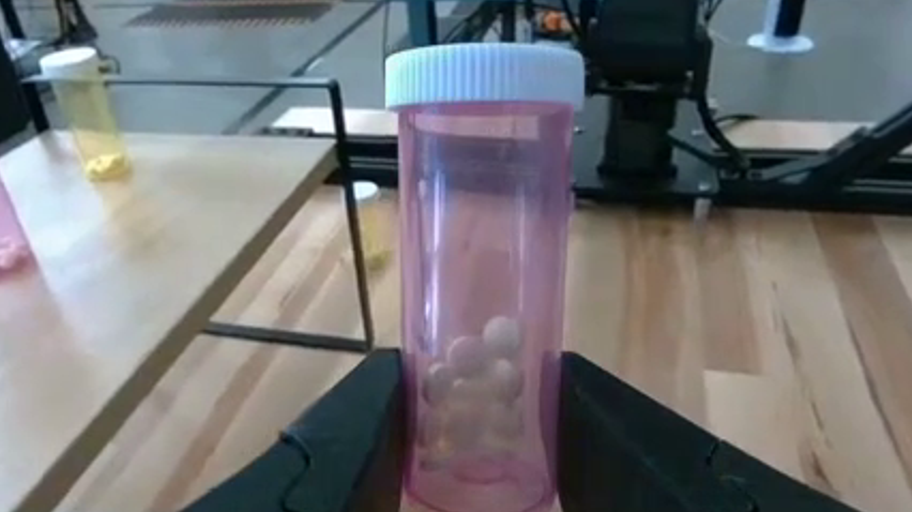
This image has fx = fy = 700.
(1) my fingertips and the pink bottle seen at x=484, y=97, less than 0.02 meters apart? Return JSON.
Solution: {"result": false}
